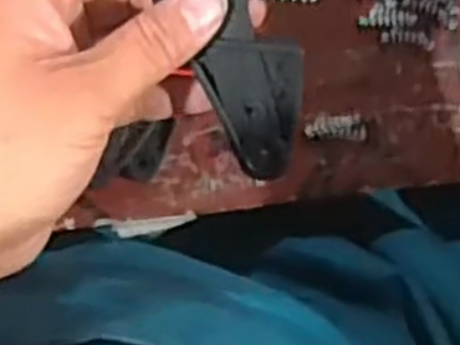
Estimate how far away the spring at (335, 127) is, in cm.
47.3
